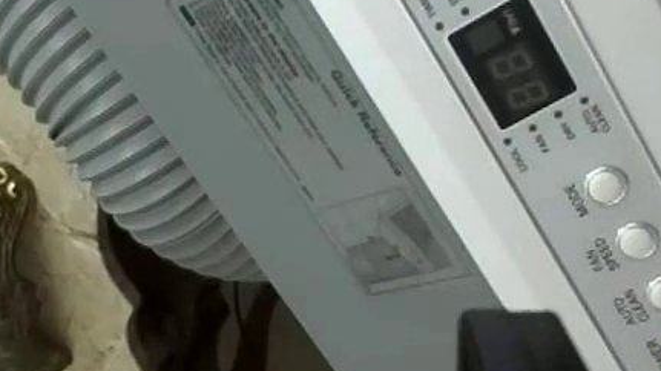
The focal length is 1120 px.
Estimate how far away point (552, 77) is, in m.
0.38
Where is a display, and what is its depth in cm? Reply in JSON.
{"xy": [522, 78], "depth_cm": 38.5}
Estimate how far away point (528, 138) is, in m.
0.40
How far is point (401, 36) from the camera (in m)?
0.38
